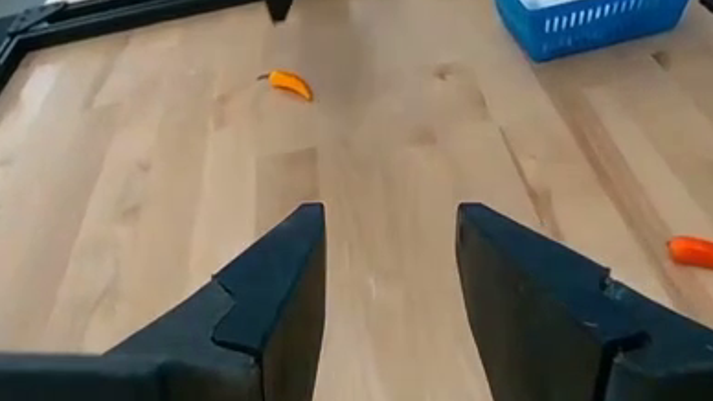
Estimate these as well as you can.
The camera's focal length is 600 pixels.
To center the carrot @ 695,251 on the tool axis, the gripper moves 18.5 centimeters to the right and 11.5 centimeters down.
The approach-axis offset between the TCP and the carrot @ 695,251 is 18.9 centimeters.
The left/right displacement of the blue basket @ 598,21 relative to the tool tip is 19.7 centimeters to the right.
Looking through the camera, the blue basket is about 47.8 centimeters away.
